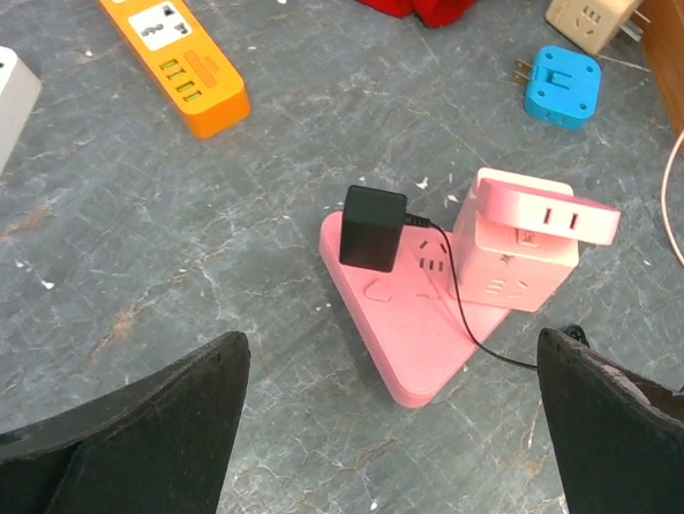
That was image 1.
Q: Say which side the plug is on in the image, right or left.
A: Right.
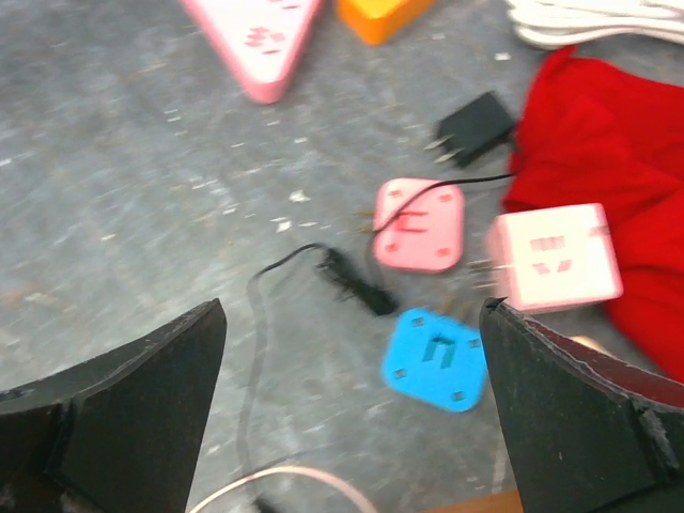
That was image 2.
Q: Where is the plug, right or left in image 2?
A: Right.
